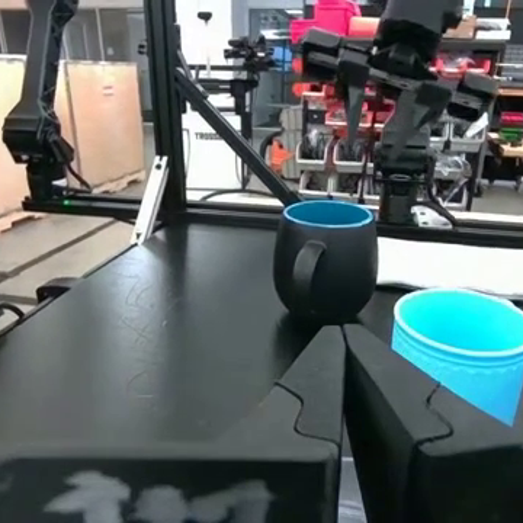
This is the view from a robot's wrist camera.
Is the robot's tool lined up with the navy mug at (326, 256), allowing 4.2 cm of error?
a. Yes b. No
b
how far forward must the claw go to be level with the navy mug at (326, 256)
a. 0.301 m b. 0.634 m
a
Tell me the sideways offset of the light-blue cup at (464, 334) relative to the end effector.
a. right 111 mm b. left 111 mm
a
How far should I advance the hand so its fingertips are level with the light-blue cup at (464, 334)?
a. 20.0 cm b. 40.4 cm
a
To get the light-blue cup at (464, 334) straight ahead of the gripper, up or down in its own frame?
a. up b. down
b
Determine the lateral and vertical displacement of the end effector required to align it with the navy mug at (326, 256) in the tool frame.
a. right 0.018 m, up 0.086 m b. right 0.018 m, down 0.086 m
b
